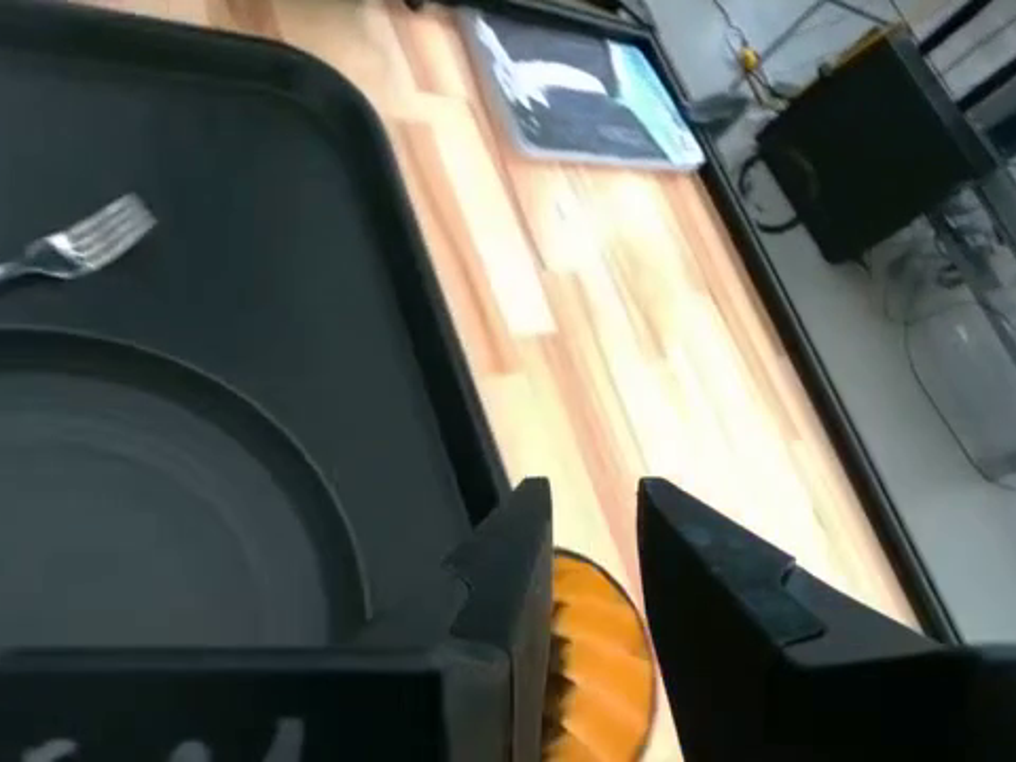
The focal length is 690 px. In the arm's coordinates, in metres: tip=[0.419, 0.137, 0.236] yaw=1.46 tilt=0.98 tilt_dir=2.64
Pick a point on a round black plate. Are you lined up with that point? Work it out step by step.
Round black plate: at (102, 511)
Spot straight below the gripper: (284, 670)
Error right in the image ≈ -0.085 m
Error up in the image ≈ 0.055 m
Image right, in the arm's axes = (cos(yaw), sin(yaw)) = (cos(1.46), sin(1.46)) = (0.111, 0.994)
Image up, in the arm's axes = (-sin(yaw), cos(yaw)) = (-0.994, 0.111)
Move = error right * image right + error up * image up = -0.085 * (0.111, 0.994) + 0.055 * (-0.994, 0.111) = (-0.064, -0.078) m
Target = tip + move = (0.419, 0.137) + (-0.064, -0.078) = (0.355, 0.059) m
Length of the move = sqrt((-0.064)^2 + (-0.078)^2) = 0.101 m
Lined up (within 0.02 m)? 0.101 >= 0.02, so no
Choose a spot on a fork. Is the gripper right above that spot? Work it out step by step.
Fork: at (73, 252)
Spot straight below the gripper: (284, 670)
Error right in the image ≈ -0.129 m
Error up in the image ≈ 0.175 m
Image right, in the arm's axes = (cos(yaw), sin(yaw)) = (cos(1.46), sin(1.46)) = (0.111, 0.994)
Image up, in the arm's axes = (-sin(yaw), cos(yaw)) = (-0.994, 0.111)
Move = error right * image right + error up * image up = -0.129 * (0.111, 0.994) + 0.175 * (-0.994, 0.111) = (-0.188, -0.109) m
Target = tip + move = (0.419, 0.137) + (-0.188, -0.109) = (0.231, 0.028) m
Length of the move = sqrt((-0.188)^2 + (-0.109)^2) = 0.217 m
Lined up (within 0.02 m)? 0.217 >= 0.02, so no
